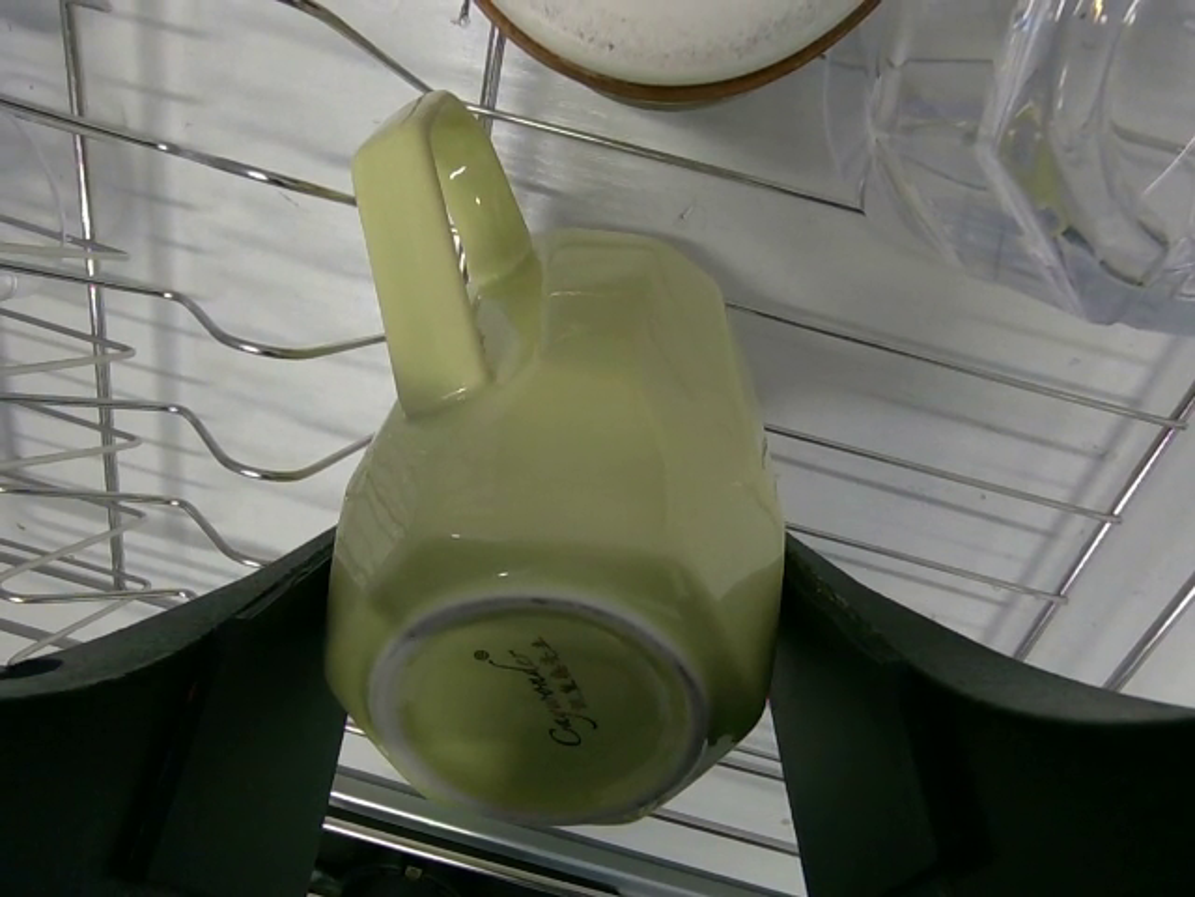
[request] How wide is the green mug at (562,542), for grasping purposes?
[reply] 2.5 in
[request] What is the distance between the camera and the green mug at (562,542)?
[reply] 3.5 in
